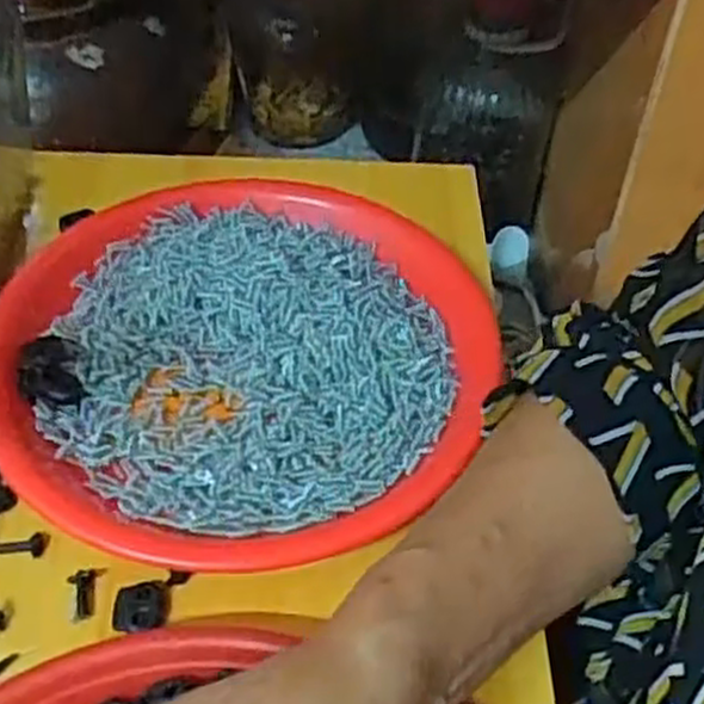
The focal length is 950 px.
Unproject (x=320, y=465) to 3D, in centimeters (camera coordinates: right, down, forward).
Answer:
(-1.4, 4.9, 40.5)

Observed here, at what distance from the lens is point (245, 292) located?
45.2 centimetres

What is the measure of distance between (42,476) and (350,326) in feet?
0.492

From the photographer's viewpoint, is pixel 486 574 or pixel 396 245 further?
pixel 396 245

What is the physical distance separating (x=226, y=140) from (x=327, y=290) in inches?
36.38

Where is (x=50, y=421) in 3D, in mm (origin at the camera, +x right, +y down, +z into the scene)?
(-131, 30, 413)

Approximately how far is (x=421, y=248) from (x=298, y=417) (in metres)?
0.127

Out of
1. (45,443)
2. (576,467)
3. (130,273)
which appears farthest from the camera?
(130,273)

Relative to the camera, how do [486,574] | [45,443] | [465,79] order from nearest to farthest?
[486,574]
[45,443]
[465,79]

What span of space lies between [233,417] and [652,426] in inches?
7.14

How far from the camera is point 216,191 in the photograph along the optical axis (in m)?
0.514

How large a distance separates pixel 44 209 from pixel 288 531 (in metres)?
0.258

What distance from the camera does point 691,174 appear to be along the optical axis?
2.554 ft

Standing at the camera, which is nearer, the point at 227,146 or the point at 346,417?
the point at 346,417

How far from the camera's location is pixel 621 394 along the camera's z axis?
0.342 m

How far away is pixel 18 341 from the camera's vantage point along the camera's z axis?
0.443 meters

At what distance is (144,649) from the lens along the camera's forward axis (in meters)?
0.333

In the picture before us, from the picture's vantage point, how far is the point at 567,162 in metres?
1.107

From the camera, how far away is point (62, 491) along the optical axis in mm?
379

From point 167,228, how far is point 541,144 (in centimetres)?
75.3

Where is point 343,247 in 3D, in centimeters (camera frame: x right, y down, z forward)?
(-0.5, -5.3, 48.2)

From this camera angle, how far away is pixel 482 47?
1.050m

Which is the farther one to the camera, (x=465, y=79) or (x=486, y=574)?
(x=465, y=79)
